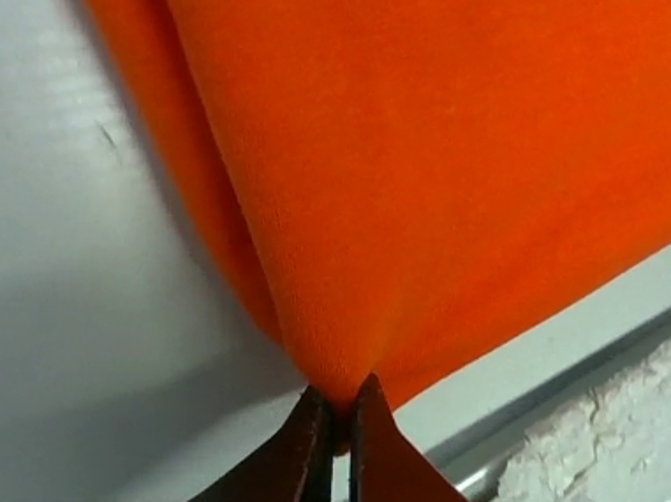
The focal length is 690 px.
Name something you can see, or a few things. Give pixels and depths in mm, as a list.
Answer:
- metal strip (648, 340): 239 mm

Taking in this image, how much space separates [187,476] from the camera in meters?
0.153

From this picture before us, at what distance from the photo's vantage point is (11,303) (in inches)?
4.78

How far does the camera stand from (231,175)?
0.409ft

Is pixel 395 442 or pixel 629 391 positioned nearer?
pixel 395 442

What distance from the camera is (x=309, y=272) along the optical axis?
13.2 cm

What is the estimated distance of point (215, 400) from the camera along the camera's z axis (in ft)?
0.492

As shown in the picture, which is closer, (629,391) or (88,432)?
(88,432)

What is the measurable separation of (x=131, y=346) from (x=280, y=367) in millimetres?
36

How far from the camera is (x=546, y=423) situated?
21.7 centimetres

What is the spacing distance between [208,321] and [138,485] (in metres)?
0.040

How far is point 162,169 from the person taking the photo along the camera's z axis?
0.127m

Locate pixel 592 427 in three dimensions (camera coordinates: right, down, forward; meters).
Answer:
(0.089, 0.061, 0.228)

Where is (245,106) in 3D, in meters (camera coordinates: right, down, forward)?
(-0.015, -0.024, 0.121)

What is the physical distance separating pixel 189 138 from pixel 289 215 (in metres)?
0.022

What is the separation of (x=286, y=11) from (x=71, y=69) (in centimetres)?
3.6

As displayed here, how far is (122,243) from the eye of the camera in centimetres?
12.8

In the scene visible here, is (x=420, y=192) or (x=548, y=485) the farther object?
(x=548, y=485)
